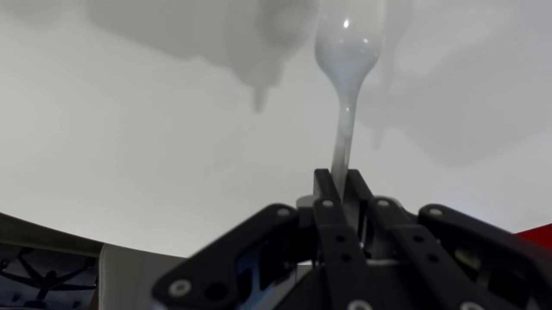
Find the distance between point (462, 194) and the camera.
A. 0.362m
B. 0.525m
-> A
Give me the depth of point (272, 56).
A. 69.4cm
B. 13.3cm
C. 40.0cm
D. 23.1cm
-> D
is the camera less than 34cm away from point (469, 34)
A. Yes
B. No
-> A
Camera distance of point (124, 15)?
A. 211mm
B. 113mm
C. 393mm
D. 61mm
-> A
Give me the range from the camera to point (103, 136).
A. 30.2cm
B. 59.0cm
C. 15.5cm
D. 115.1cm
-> A
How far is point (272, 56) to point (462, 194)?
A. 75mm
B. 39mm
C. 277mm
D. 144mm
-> C
